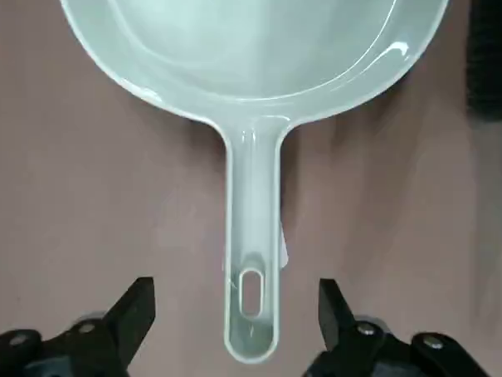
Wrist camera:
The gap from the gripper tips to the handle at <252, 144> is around 75 millimetres.
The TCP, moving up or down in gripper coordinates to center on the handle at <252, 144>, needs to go 68 millimetres up.
